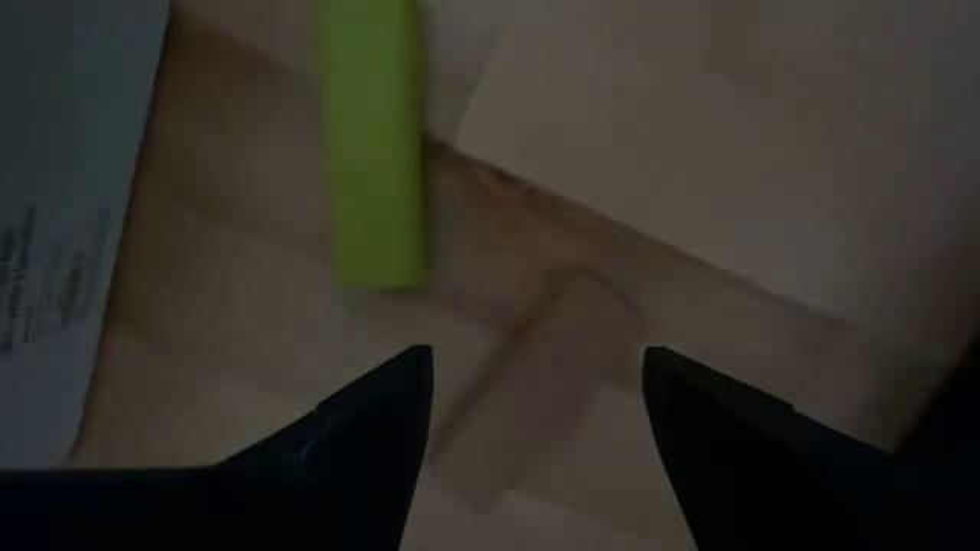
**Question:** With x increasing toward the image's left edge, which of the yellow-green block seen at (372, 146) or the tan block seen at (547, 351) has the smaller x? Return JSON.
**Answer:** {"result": "the tan block"}

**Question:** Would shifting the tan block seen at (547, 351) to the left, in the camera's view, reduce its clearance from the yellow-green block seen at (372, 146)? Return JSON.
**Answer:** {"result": "yes"}

